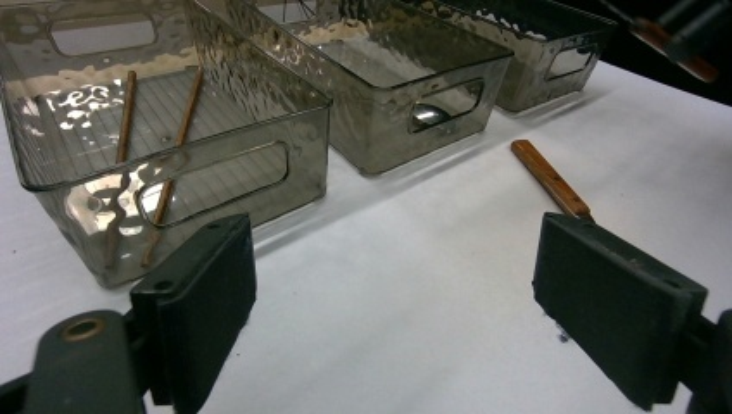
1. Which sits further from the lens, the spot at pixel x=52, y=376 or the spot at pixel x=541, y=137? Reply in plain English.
The spot at pixel x=541, y=137 is more distant.
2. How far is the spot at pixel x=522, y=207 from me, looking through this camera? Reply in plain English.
Its depth is about 28.7 centimeters.
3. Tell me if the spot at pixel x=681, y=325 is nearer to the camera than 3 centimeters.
no
